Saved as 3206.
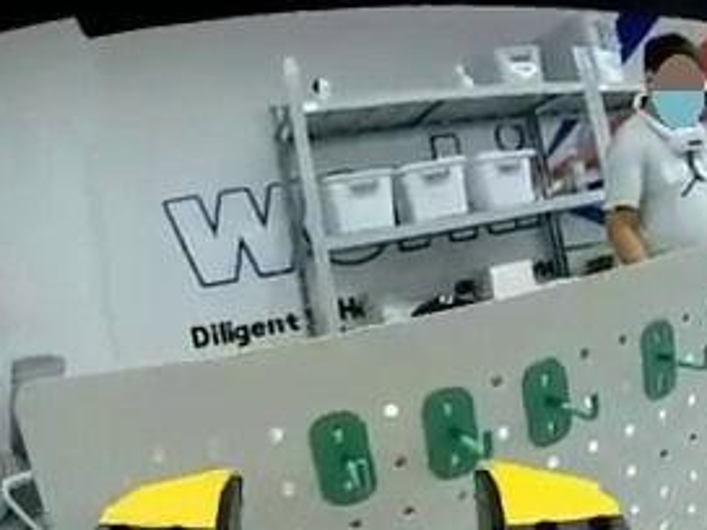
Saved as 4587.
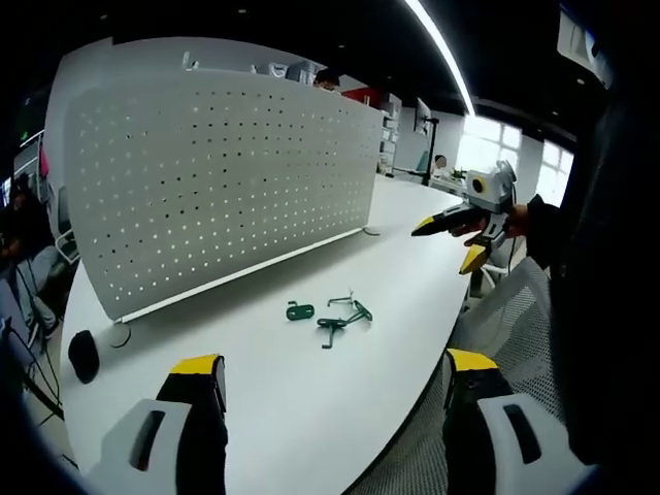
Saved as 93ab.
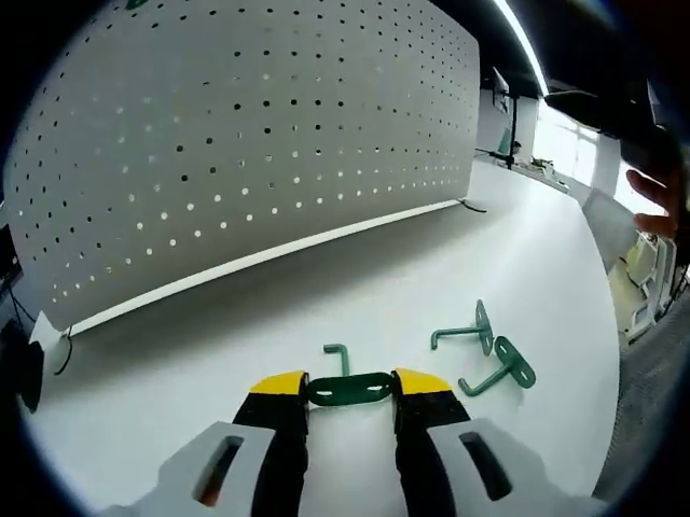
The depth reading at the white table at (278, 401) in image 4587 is 20 centimeters.
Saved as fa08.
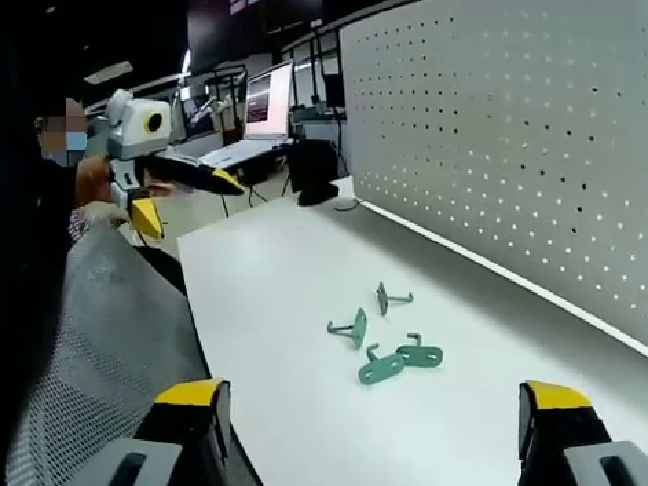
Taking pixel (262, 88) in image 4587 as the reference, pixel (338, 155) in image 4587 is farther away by 20 centimeters.
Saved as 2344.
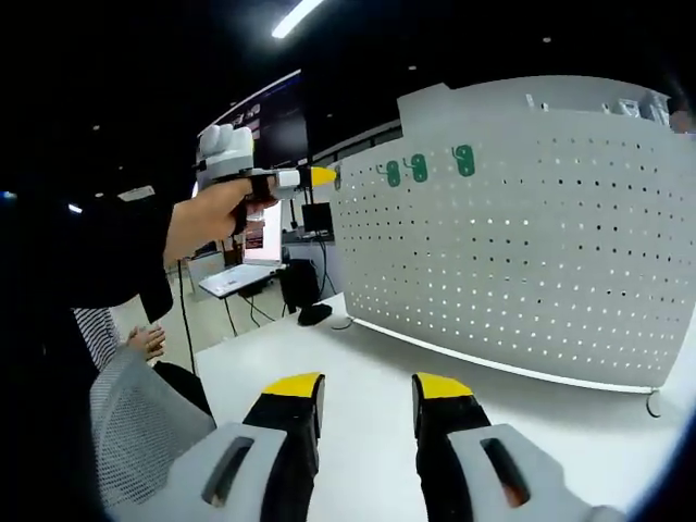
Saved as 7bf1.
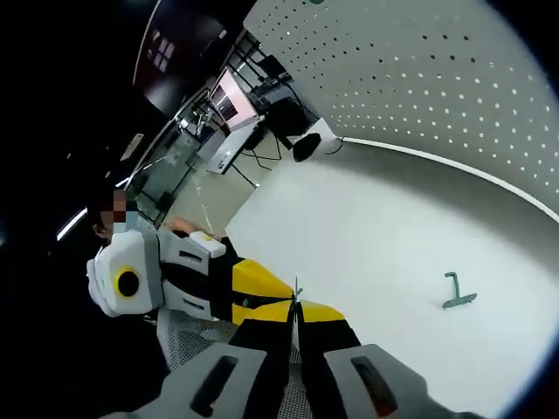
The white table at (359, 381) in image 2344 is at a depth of 34 centimeters.
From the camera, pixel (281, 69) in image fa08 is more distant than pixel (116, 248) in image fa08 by 45 centimeters.
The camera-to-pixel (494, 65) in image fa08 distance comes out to 24 centimeters.
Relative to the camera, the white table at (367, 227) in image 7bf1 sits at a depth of 26 centimeters.
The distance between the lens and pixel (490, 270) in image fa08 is 35 centimeters.
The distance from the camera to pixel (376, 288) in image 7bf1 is 21 centimeters.
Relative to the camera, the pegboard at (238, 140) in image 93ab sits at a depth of 15 centimeters.
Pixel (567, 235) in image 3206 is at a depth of 306 centimeters.
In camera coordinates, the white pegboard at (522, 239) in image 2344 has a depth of 24 centimeters.
